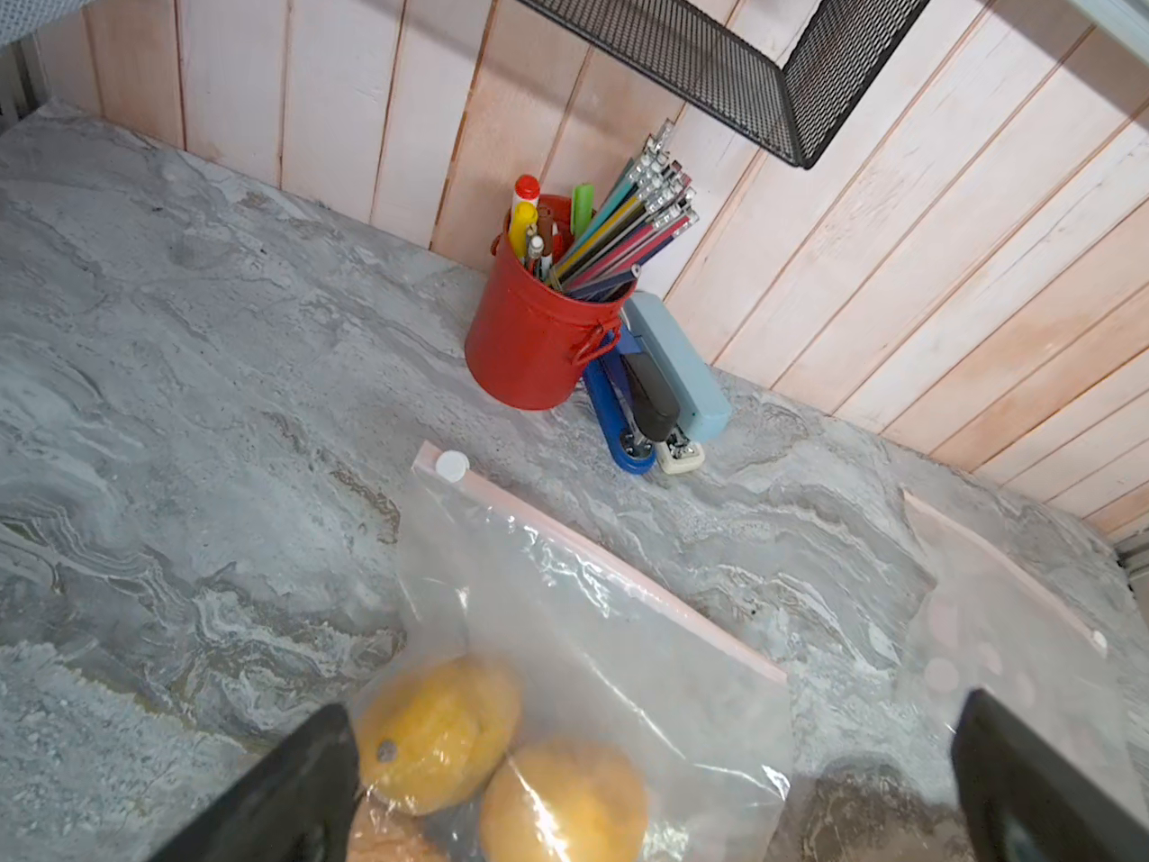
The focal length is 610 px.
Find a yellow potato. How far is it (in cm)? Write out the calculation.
Position in the image: (565, 799)
Endpoints: (480, 822), (646, 822)
Apparent size = 646 - 480 = 166 px
Real size: about 7.3 cm
Depth = focal length * real size / apparent size = 610 * 7.3 / 166 = 26.8 cm
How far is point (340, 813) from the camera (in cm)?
8.9
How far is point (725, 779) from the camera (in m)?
0.364
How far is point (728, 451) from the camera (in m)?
0.517
